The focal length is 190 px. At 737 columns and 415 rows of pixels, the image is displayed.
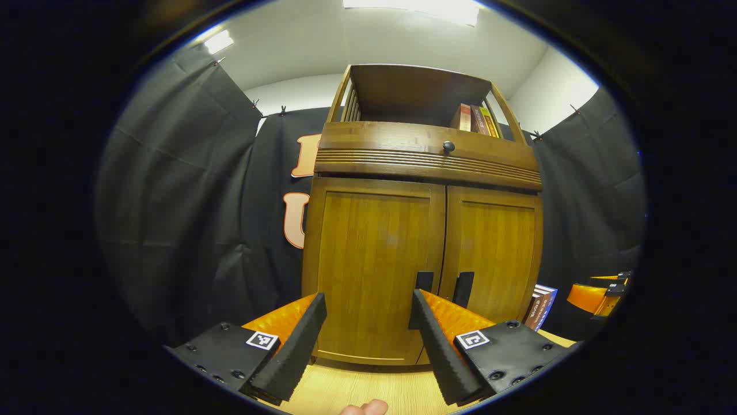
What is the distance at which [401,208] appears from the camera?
0.365 meters

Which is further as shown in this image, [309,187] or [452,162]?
[309,187]

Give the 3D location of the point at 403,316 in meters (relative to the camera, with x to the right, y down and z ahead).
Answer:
(0.077, 0.259, 0.334)

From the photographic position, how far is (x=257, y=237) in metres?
0.897

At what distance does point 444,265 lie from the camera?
34.9 centimetres

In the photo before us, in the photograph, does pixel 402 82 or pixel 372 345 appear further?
pixel 402 82

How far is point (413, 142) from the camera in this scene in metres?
0.375

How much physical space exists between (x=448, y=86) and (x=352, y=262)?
31.88 inches

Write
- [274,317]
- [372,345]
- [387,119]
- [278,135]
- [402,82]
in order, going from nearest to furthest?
1. [274,317]
2. [372,345]
3. [402,82]
4. [387,119]
5. [278,135]

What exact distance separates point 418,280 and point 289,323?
0.915ft

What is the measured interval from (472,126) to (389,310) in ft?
2.323

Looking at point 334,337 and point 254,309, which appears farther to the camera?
point 254,309

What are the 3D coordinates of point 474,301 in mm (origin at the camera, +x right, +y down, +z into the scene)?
(254, 246, 334)

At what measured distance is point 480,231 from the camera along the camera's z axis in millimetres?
359

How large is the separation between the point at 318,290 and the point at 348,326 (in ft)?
0.404

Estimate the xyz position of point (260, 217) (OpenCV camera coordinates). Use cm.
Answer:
(-61.2, 4.5, 92.5)

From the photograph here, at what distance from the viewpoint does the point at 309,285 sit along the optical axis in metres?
0.350

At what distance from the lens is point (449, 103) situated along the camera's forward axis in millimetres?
644

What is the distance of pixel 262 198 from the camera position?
0.942 metres

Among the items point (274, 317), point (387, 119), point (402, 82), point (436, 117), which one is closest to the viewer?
point (274, 317)

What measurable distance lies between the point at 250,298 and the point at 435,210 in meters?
1.063

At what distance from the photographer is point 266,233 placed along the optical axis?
94.0 cm

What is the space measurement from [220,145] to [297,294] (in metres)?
1.015
